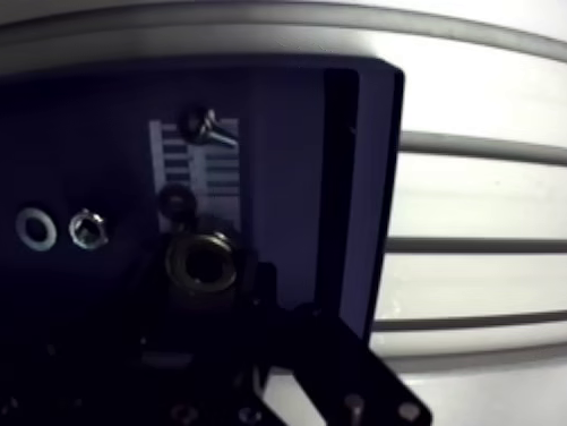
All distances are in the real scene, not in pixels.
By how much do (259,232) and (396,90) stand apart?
0.277 ft

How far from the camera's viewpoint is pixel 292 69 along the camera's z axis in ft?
0.512

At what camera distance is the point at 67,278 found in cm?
19.6

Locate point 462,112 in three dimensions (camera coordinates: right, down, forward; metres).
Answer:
(0.076, -0.043, 0.170)

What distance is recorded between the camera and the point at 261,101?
0.529ft

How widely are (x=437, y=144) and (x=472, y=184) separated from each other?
26 millimetres

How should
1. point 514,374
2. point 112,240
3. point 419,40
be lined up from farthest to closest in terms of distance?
point 514,374 → point 112,240 → point 419,40

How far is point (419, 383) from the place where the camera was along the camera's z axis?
230 mm

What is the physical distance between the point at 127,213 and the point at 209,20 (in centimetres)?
8.8

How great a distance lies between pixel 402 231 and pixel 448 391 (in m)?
0.116

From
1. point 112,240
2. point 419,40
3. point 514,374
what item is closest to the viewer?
point 419,40

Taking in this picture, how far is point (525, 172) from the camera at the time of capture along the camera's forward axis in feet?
0.598

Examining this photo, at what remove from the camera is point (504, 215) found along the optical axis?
0.192m

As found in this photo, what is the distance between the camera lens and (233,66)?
0.452ft

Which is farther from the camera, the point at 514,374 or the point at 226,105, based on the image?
the point at 514,374

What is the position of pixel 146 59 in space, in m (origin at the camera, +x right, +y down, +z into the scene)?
(-0.052, -0.059, 0.154)

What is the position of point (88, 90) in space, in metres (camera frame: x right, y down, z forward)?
(-0.078, -0.050, 0.158)

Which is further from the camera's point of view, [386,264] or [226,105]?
[386,264]

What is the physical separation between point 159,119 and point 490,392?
9.71 inches

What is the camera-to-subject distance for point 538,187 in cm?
18.5

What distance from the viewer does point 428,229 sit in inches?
7.67

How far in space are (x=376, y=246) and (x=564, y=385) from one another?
8.13 inches

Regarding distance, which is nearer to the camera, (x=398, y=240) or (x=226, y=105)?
(x=226, y=105)
